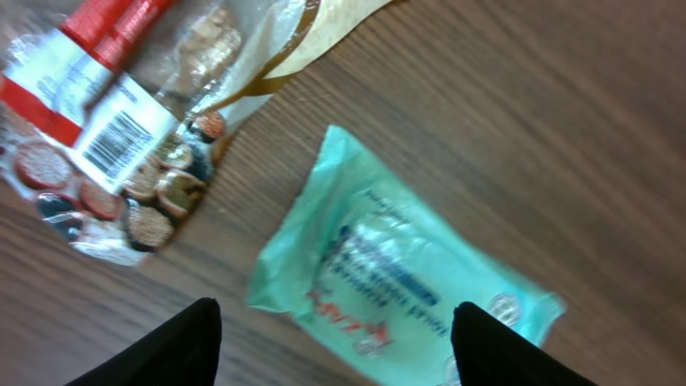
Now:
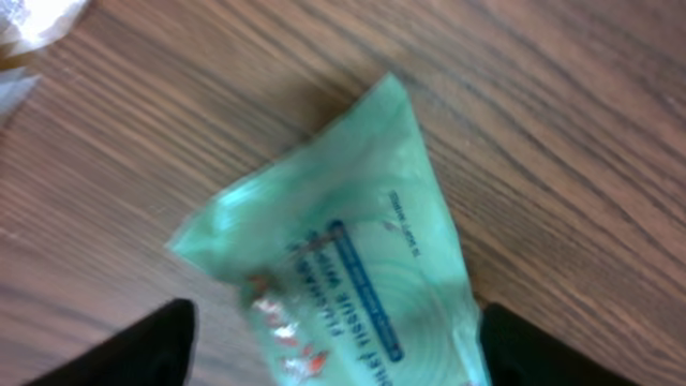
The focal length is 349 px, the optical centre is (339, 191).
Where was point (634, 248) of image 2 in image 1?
[681, 258]
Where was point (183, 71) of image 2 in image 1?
[378, 104]
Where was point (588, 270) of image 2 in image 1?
[651, 273]
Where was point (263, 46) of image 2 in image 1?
[434, 95]
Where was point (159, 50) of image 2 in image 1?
[363, 89]
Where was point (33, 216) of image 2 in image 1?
[242, 197]
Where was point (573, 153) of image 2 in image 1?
[635, 187]
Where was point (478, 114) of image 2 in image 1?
[572, 154]
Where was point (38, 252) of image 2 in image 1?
[237, 227]
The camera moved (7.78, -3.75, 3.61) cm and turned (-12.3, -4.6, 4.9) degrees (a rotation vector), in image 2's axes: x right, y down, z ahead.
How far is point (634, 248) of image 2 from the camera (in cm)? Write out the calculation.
Match in image 1: (681, 258)
Lens distortion: small
Corrected for the turn = (681, 258) rotated by (12.3, 4.6, -4.9) degrees = (739, 152)
Disparity in x = 739 - 634 = 105 px
Pixels from centre = 739 - 339 = 400 px
Depth = (focal length * move right - pixels from centre * move ahead) / disparity = (349 * 7.78 - 400 * 3.61) / 105 = (2715.22 - 1444) / 105 = 1271.22 / 105 = 12.1 cm
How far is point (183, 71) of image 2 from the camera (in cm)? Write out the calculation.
Match in image 1: (378, 104)
Lens distortion: small
Corrected for the turn = (378, 104) rotated by (12.3, 4.6, -4.9) degrees = (400, 12)
Disparity in x = 400 - 183 = 217 px
Pixels from centre = 400 - 339 = 61 px
Depth = (focal length * move right - pixels from centre * move ahead) / disparity = (349 * 7.78 - 61 * 3.61) / 217 = (2715.22 - 220.21) / 217 = 2495.01 / 217 = 11.5 cm
